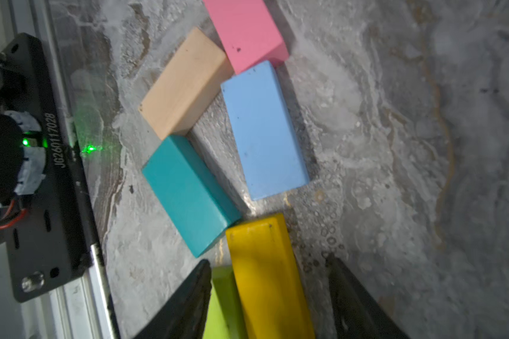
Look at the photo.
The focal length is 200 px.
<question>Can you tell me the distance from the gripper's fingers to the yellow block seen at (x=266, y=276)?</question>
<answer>0.006 m</answer>
